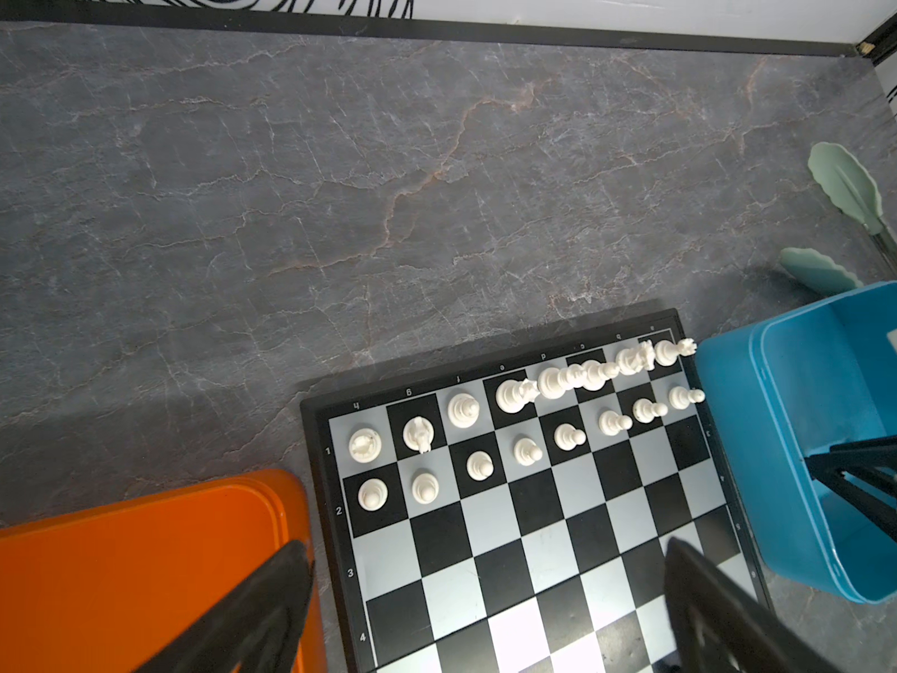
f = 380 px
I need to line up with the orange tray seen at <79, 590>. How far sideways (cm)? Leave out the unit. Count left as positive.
+20.3

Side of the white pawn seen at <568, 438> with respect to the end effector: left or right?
right

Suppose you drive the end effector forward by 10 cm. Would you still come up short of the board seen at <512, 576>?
No

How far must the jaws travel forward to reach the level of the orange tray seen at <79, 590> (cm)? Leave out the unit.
5.7

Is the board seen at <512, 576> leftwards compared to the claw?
No

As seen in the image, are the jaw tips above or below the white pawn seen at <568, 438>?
Below

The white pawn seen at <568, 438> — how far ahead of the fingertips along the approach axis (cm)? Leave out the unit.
12.8

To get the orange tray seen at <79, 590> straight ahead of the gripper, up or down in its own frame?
down

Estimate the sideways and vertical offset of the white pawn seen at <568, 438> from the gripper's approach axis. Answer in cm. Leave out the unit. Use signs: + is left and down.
(-5.3, +7.2)

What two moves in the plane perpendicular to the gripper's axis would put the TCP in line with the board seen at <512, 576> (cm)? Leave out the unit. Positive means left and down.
(-1.6, +13.3)

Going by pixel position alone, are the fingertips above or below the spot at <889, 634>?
Above

